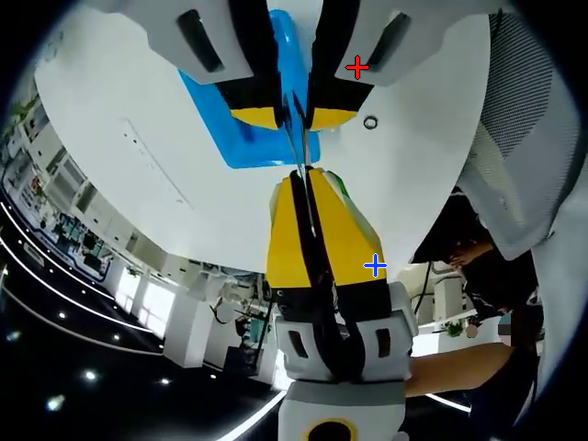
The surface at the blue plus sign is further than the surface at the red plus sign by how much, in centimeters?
2.2 centimetres farther.
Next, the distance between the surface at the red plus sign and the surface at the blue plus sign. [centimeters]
About 7.1 centimetres, straight-line.
